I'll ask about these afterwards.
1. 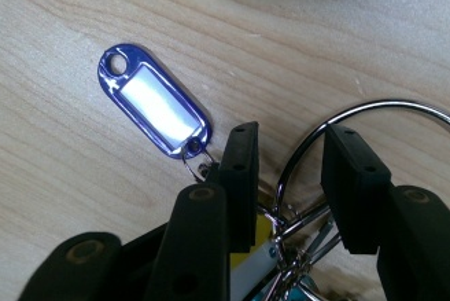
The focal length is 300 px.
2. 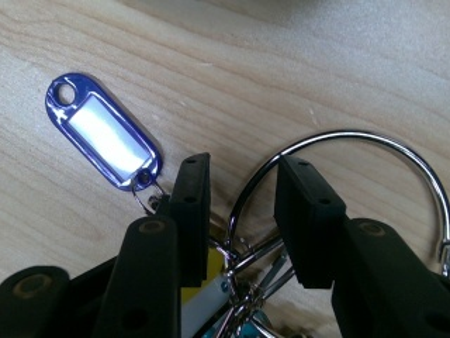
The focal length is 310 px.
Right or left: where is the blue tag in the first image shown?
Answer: left
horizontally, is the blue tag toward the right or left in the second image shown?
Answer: left
